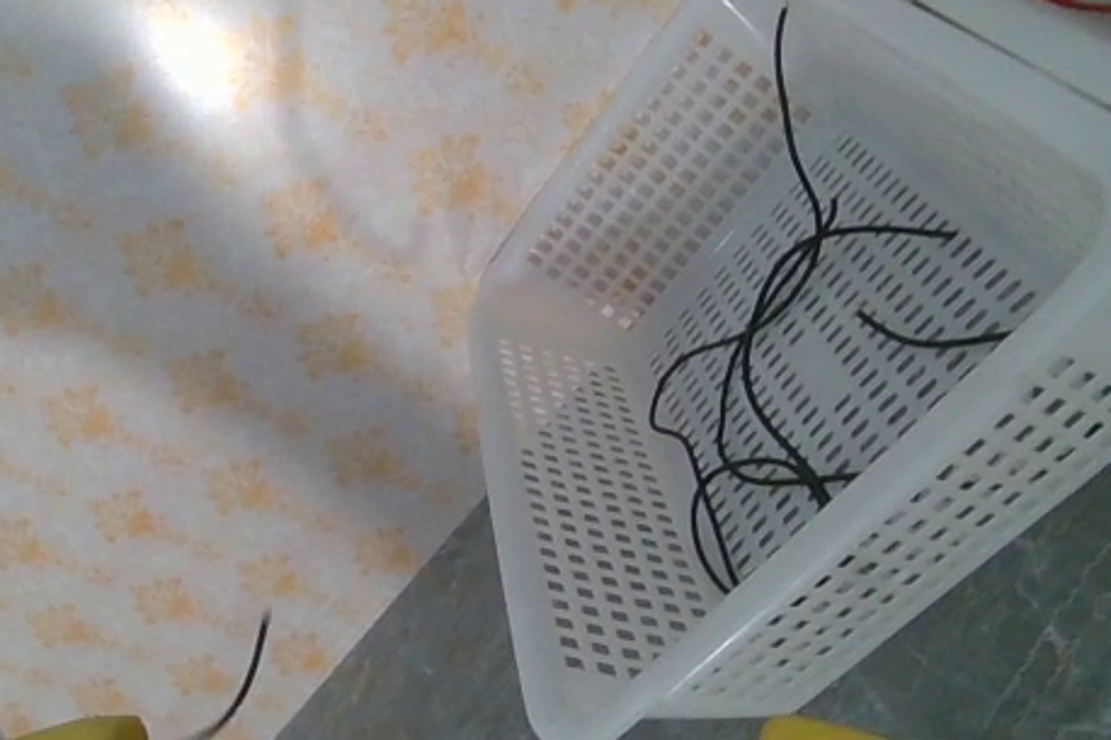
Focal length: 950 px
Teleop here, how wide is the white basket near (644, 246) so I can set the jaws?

About 26.7 cm

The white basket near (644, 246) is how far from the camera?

About 57.2 cm

